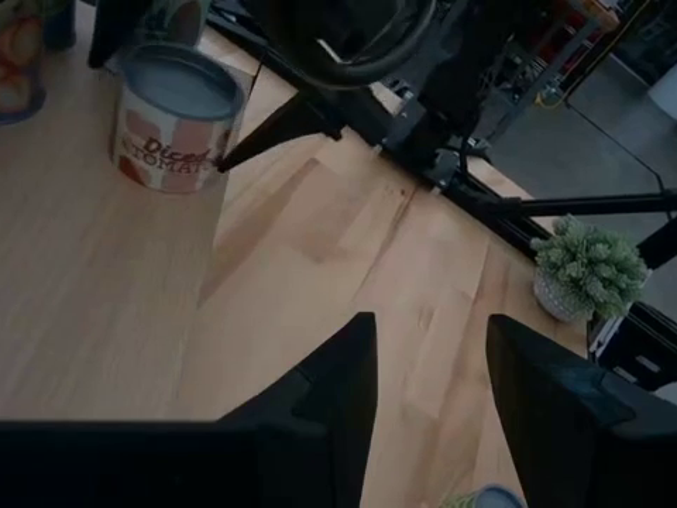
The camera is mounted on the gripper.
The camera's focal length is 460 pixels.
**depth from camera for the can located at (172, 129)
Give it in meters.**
0.239 m or so.

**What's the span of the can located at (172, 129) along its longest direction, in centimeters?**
Maybe 8.4 cm.

